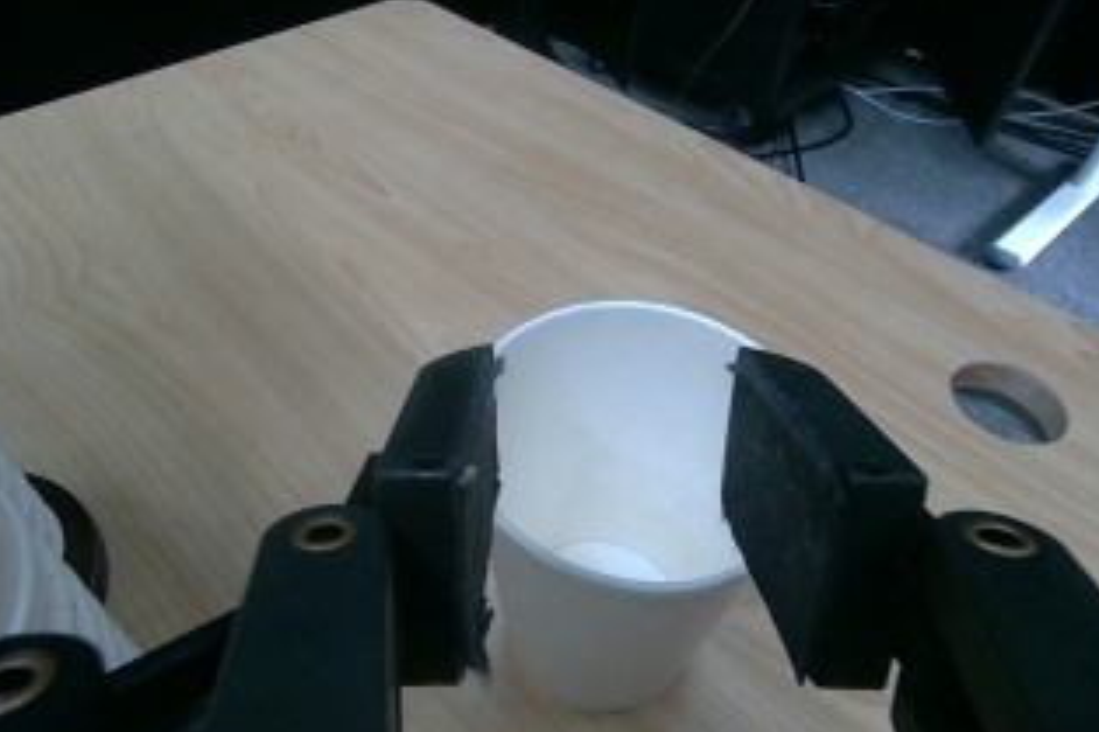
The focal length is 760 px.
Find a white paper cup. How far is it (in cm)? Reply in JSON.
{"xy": [635, 366], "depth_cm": 22.2}
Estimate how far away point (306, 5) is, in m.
1.308
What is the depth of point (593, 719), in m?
0.239
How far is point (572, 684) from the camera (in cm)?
22.3
